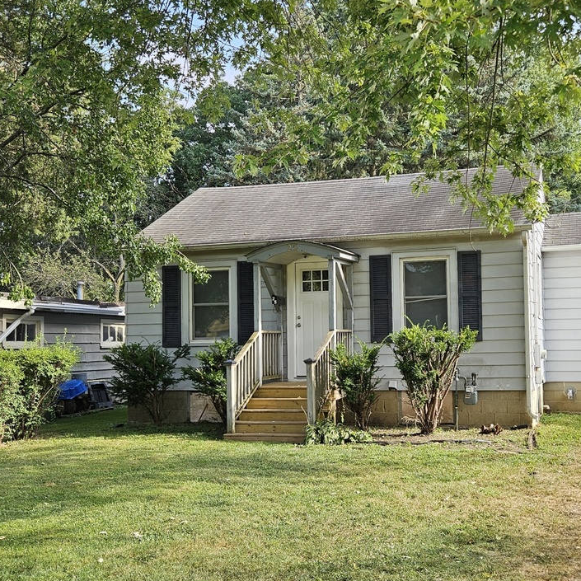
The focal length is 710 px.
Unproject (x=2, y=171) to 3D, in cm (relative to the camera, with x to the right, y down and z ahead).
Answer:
(-395, -165, 1019)

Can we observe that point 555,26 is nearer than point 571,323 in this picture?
Yes

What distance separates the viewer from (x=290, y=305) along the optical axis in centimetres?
1366

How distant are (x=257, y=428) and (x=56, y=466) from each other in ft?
10.7

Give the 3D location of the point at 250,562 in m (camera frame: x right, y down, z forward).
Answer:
(-0.29, 1.96, 5.20)

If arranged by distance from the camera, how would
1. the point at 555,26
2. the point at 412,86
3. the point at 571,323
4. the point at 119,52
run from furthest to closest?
the point at 571,323, the point at 119,52, the point at 412,86, the point at 555,26

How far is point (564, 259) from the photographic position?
14.0 metres

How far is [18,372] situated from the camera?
11841 millimetres

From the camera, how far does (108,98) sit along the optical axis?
6.82 m

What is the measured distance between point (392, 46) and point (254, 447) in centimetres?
742

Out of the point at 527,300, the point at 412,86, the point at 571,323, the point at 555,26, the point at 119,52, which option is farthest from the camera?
the point at 571,323

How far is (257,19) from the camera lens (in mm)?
6482

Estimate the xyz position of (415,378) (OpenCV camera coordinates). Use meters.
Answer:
(1.97, 1.39, 11.10)

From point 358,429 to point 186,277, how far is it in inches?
180

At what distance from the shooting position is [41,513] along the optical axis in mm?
6999

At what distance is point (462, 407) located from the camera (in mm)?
12195

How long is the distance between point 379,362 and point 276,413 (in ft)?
6.89

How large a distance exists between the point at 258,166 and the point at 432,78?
4.67ft

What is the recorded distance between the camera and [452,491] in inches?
288

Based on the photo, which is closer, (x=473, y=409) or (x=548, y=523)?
(x=548, y=523)

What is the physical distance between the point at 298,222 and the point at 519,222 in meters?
4.36

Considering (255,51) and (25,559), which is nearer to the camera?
(25,559)

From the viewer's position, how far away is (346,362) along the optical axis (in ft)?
38.1
